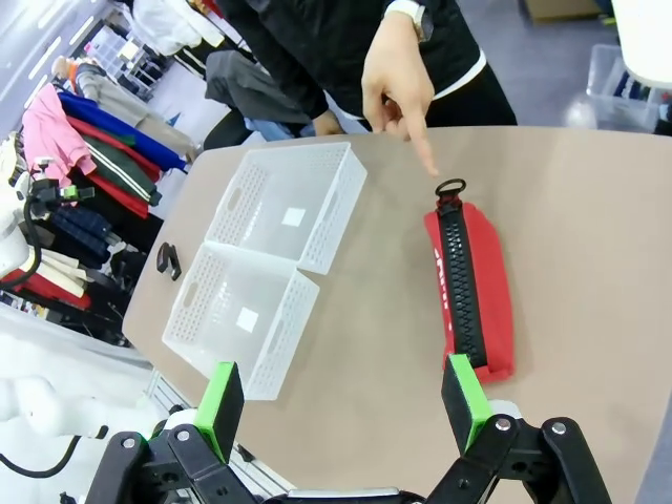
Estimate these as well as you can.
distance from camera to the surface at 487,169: 502 millimeters
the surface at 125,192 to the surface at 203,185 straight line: 1055 millimeters
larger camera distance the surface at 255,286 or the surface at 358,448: The surface at 255,286
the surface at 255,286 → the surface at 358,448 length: 358 millimeters
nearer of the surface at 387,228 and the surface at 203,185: The surface at 387,228
